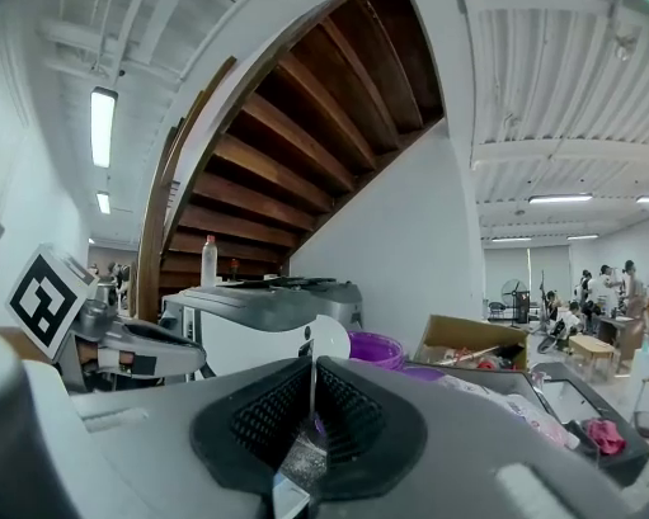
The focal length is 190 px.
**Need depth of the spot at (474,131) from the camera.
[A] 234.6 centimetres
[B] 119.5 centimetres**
B

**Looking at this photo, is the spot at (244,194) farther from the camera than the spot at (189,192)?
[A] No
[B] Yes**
B

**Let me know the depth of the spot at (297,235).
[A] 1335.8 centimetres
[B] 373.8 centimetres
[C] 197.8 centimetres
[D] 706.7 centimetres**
C

